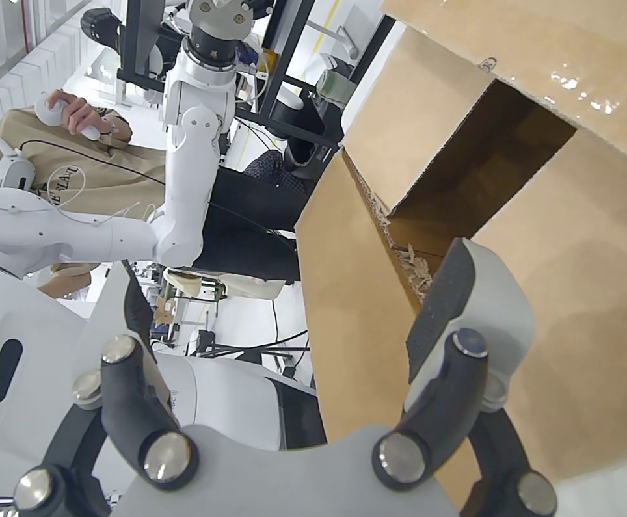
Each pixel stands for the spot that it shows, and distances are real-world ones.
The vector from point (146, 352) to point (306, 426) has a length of 0.61 meters.
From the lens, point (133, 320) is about 0.09 meters away.
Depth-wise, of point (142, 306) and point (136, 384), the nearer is point (136, 384).
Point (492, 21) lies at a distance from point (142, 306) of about 0.20 meters.
